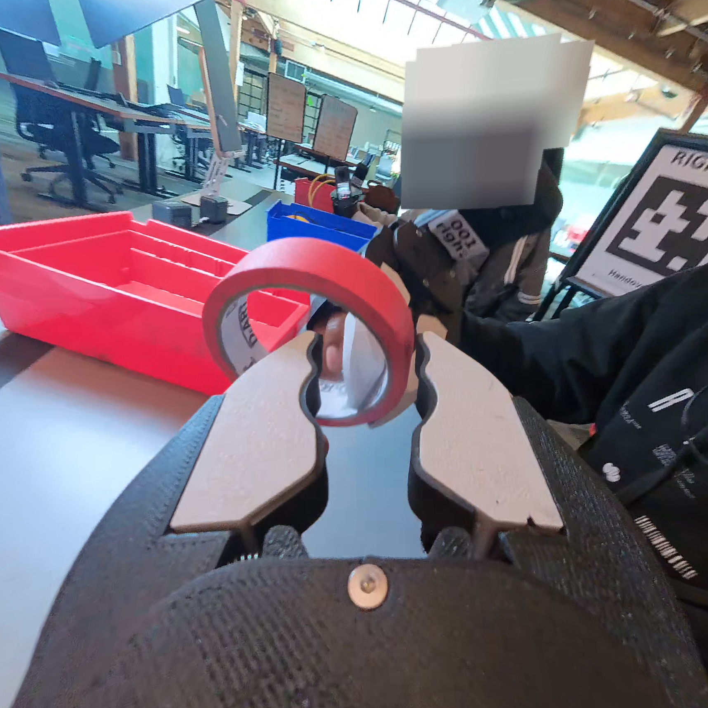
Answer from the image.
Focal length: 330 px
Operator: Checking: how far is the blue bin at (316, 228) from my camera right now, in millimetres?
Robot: 746
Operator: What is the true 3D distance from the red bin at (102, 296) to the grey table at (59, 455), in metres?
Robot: 0.142
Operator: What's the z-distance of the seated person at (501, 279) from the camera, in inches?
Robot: 42.4
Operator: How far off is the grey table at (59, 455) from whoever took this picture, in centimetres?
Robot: 27.9
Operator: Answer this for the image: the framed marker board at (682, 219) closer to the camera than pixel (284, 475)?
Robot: No
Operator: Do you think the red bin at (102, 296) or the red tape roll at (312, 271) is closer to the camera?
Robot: red tape roll
